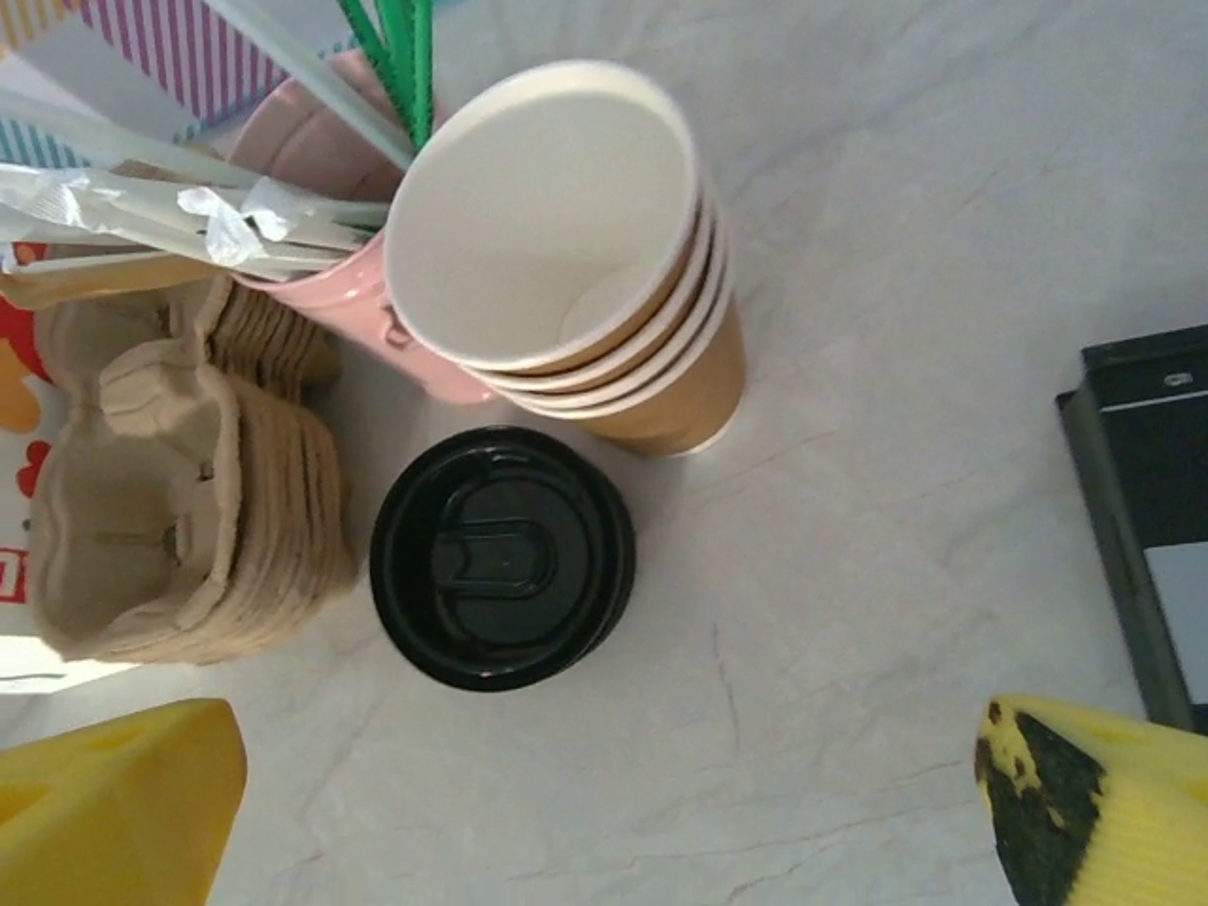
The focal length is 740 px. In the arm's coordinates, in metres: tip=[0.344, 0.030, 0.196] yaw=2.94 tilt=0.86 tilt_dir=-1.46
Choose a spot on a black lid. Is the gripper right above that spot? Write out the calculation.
Black lid: pixel (501, 552)
Where the gripper would land: (787, 726)
Error right in the picture ≈ -0.092 m
Error up in the picture ≈ 0.061 m
Picture right, in the arm's axes = (cos(yaw), sin(yaw)) = (cos(2.94), sin(2.94)) = (-0.980, 0.200)
Picture up, in the arm's axes = (-sin(yaw), cos(yaw)) = (-0.200, -0.980)
Move = error right × picture right + error up × picture up = -0.092 × (-0.980, 0.200) + 0.061 × (-0.200, -0.980) = (0.078, -0.078) m
New position = tip + move = (0.344, 0.030) + (0.078, -0.078) = (0.422, -0.048) m
Distance to move = √(0.078² + (-0.078)²) = 0.110 m
Lined up (within 0.02 m)? 0.110 ≥ 0.02, so no
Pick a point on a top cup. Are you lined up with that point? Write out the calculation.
Top cup: pixel (542, 216)
Where the gripper would land: (787, 726)
Error right in the picture ≈ -0.050 m
Error up in the picture ≈ 0.153 m
Picture right, in the arm's axes = (cos(yaw), sin(yaw)) = (cos(2.94), sin(2.94)) = (-0.980, 0.200)
Picture up, in the arm's axes = (-sin(yaw), cos(yaw)) = (-0.200, -0.980)
Move = error right × picture right + error up × picture up = -0.050 × (-0.980, 0.200) + 0.153 × (-0.200, -0.980) = (0.018, -0.160) m
New position = tip + move = (0.344, 0.030) + (0.018, -0.160) = (0.362, -0.130) m
Distance to move = √(0.018² + (-0.160)²) = 0.161 m
Lined up (within 0.02 m)? 0.161 ≥ 0.02, so no
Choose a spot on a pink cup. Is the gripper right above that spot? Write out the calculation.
Pink cup: pixel (295, 142)
Where the gripper would land: (787, 726)
Error right in the picture ≈ -0.154 m
Error up in the picture ≈ 0.214 m
Picture right, in the arm's axes = (cos(yaw), sin(yaw)) = (cos(2.94), sin(2.94)) = (-0.980, 0.200)
Picture up, in the arm's axes = (-sin(yaw), cos(yaw)) = (-0.200, -0.980)
Move = error right × picture right + error up × picture up = -0.154 × (-0.980, 0.200) + 0.214 × (-0.200, -0.980) = (0.108, -0.241) m
New position = tip + move = (0.344, 0.030) + (0.108, -0.241) = (0.452, -0.211) m
Distance to move = √(0.108² + (-0.241)²) = 0.264 m
Lined up (within 0.02 m)? 0.264 ≥ 0.02, so no
